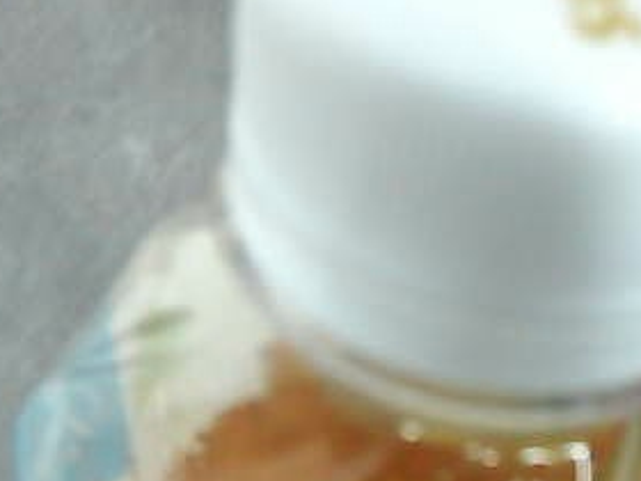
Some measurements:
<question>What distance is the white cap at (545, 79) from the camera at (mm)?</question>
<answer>199 mm</answer>
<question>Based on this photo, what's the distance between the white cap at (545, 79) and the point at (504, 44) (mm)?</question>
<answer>10 mm</answer>
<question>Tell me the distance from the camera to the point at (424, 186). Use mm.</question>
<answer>213 mm</answer>
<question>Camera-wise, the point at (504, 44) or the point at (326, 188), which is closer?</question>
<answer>the point at (504, 44)</answer>
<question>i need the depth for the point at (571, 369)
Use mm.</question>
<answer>232 mm</answer>
